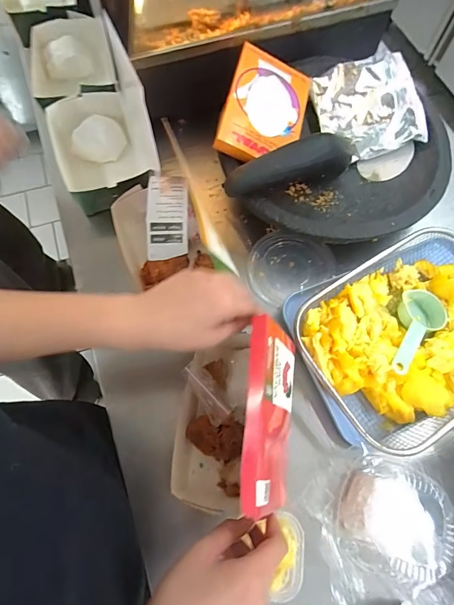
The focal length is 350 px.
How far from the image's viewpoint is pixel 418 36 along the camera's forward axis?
1639 mm

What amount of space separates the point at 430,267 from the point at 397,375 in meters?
0.181

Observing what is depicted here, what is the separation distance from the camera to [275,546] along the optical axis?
289mm

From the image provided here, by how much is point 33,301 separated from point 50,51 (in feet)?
1.945

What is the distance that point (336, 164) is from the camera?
49.6cm

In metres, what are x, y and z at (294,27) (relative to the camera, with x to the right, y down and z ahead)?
(0.106, -0.433, 0.552)

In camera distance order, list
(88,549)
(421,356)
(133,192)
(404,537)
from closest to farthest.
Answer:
(88,549) < (404,537) < (421,356) < (133,192)

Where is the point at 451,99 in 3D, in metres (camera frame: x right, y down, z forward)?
(1.125, -1.019, 1.760)

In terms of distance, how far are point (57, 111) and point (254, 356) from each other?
1.785 ft

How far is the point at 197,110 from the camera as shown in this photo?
1.998ft

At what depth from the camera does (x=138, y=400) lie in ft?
1.936

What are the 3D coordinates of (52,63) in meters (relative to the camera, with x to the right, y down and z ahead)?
(-0.327, -0.448, 0.659)

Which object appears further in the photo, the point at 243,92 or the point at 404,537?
the point at 243,92

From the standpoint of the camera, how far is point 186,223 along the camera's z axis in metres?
0.494

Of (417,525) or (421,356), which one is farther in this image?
(421,356)

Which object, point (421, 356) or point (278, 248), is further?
point (278, 248)

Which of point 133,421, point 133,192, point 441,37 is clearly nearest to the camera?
point 133,192

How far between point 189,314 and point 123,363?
32.5cm

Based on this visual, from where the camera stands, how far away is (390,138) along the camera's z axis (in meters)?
0.538

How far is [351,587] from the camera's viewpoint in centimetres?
38.9

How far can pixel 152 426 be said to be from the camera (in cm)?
58.0

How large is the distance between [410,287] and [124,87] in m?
0.540

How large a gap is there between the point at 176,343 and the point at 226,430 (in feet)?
0.523
